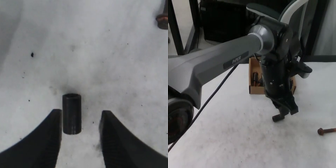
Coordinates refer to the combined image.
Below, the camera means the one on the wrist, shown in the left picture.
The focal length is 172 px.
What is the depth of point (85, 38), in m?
0.170
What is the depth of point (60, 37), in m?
0.167
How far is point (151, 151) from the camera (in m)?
0.071
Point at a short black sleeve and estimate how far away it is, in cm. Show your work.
Position in the image: (72, 113)
Opposite edges: (71, 93), (71, 134)
Size in the image = 134 - 93 = 41 px
Real size ≈ 3.9 cm
Depth = focal length * real size / size in the image = 172 * 3.9 / 41 = 16.4 cm
